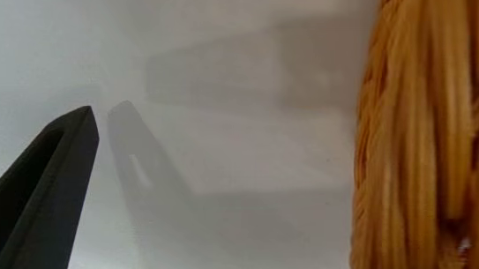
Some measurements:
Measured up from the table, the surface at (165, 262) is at 0.0 centimeters.
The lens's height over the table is 13.4 centimeters.
